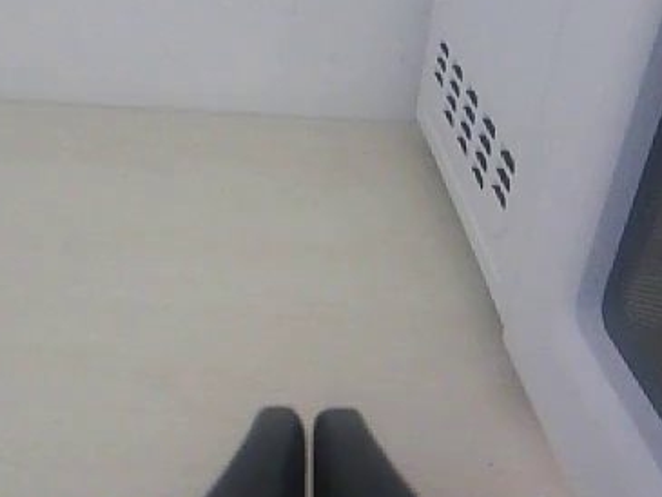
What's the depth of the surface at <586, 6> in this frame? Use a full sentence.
The estimated depth of the surface at <586, 6> from the camera is 365 mm.

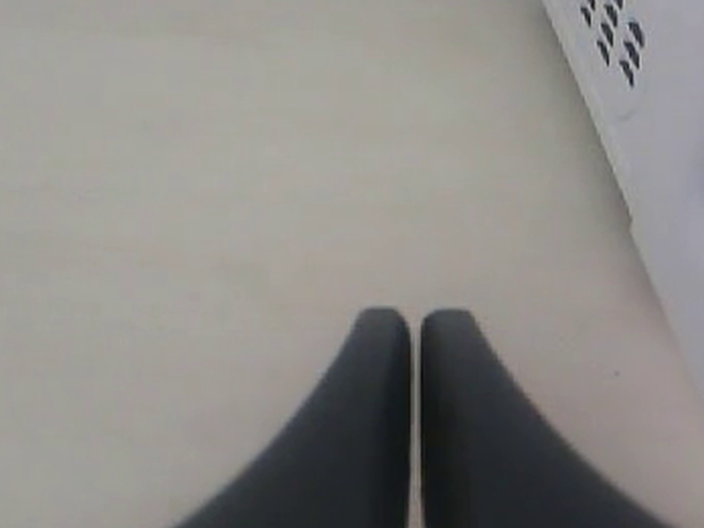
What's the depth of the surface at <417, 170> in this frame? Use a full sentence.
The estimated depth of the surface at <417, 170> from the camera is 494 mm.

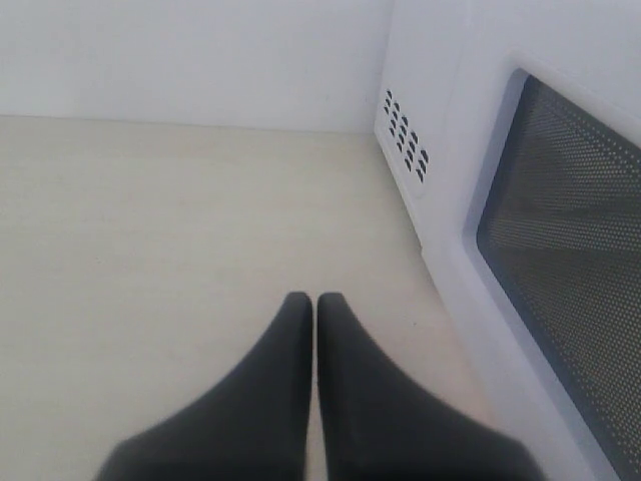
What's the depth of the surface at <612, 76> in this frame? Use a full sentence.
The estimated depth of the surface at <612, 76> from the camera is 213 mm.

